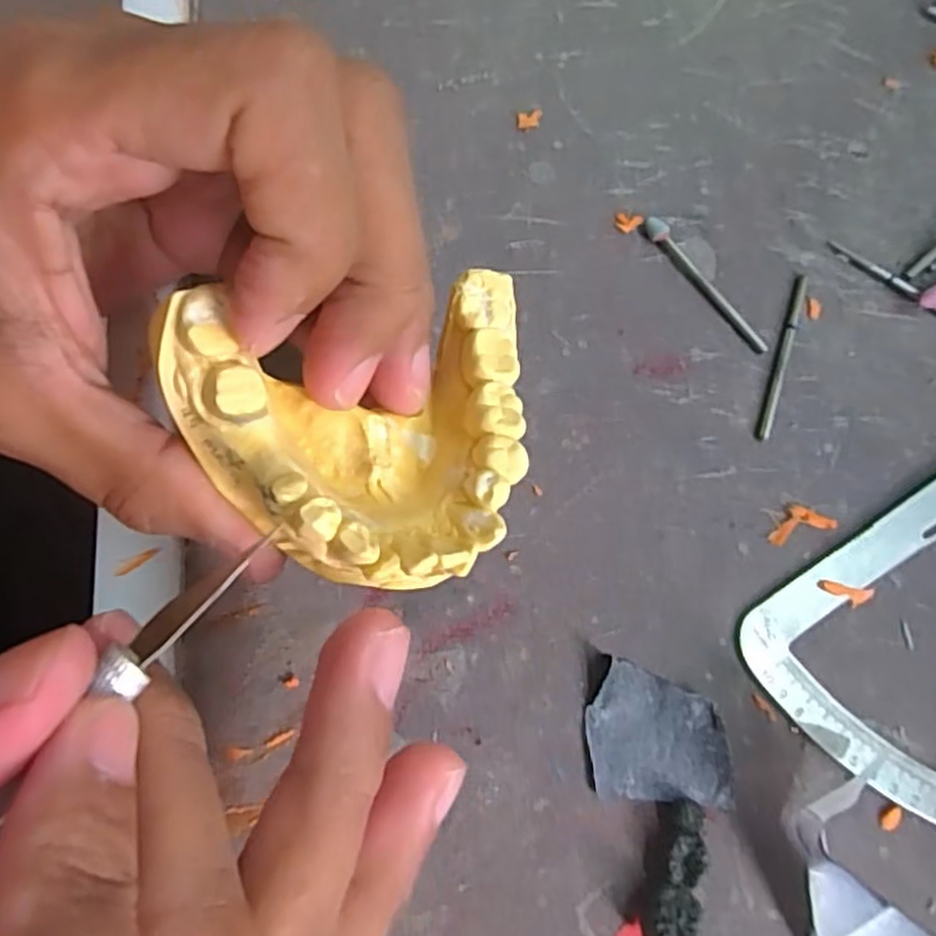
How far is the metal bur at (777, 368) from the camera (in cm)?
17.6
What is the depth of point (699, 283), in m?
0.18
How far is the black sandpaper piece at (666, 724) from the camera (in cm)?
15.4
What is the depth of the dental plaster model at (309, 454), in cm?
12.6
